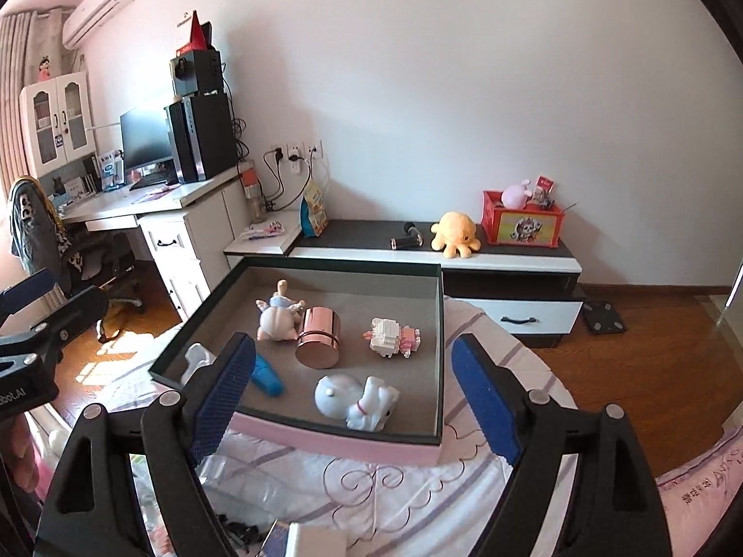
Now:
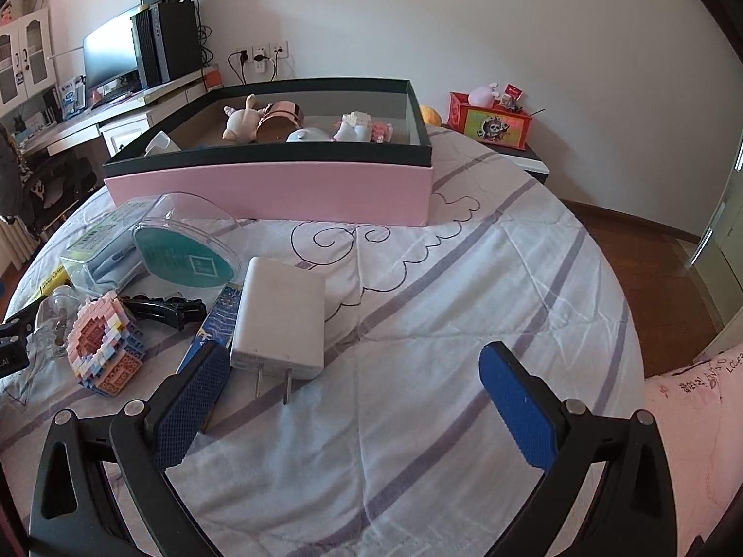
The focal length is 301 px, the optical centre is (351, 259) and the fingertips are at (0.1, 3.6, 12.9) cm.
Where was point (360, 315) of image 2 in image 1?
[371, 548]
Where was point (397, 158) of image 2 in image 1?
[410, 440]
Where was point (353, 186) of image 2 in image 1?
[374, 450]
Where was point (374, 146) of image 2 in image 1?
[390, 432]
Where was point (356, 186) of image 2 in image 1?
[376, 450]
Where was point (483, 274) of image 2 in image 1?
[468, 518]
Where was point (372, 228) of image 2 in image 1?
[389, 471]
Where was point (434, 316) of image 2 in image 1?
[421, 553]
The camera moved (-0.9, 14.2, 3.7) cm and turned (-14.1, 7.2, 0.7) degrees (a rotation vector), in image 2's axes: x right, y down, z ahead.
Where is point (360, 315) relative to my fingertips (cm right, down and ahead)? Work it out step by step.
Match in image 1: (371, 548)
Lens distortion: too large to triangulate
Estimated depth ≈ 15.2 cm
Right of the camera = (x − centre x) × depth / focal length = (360 − 351) × 15.2 / 301 = 0.5 cm
Down from the camera = (y − centre y) × depth / focal length = (315 − 259) × 15.2 / 301 = 2.8 cm
Offset = (right, down, depth) − fingertips = (0.5, 2.8, 15.2) − (0.1, 3.6, 12.9) = (0.4, -0.8, 2.3) cm
Between the fingers? no
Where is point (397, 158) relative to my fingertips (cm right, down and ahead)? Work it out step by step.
Match in image 1: (410, 440)
Lens distortion: too large to triangulate
Estimated depth ≈ 17.4 cm
Right of the camera ≈ 2.8 cm
Down from the camera ≈ -6.2 cm
Offset = (right, down, depth) − fingertips = (2.8, -6.2, 17.4) − (0.1, 3.6, 12.9) = (2.7, -9.8, 4.5) cm
Between the fingers? no
